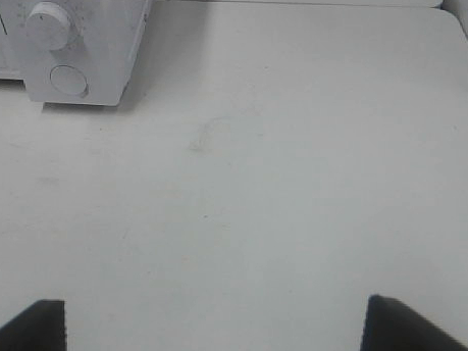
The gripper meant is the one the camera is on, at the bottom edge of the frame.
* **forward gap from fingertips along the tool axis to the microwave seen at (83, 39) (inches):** 15.1
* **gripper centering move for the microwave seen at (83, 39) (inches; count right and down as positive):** [-4.3, -1.8]
